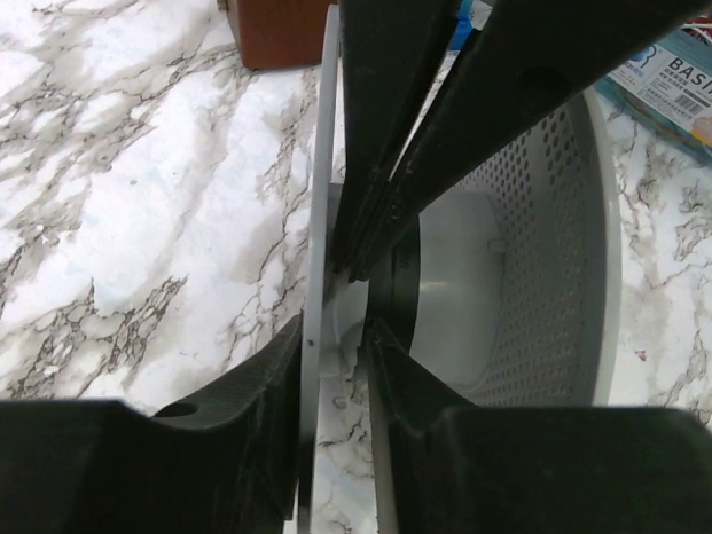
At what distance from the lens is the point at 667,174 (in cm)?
34.5

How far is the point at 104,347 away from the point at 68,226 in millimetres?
88

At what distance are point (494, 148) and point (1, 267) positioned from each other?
32.1cm

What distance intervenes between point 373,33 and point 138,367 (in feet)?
0.841

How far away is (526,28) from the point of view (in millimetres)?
58

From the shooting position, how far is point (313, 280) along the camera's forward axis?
10.3cm

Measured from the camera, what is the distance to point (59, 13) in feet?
1.167

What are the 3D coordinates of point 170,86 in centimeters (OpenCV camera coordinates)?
(-14.0, -13.6, 33.9)

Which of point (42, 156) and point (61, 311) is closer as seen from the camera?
point (61, 311)

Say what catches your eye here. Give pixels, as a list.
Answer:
- grey spool [538, 244]

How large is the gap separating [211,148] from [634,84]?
313mm

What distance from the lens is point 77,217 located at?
297 millimetres

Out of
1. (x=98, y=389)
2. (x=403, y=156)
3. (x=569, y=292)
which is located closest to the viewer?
(x=403, y=156)

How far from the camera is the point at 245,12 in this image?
30.5 cm

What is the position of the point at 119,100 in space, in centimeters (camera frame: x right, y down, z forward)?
(-17.5, -12.4, 33.1)

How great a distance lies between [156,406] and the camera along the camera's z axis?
260mm

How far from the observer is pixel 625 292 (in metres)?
0.307
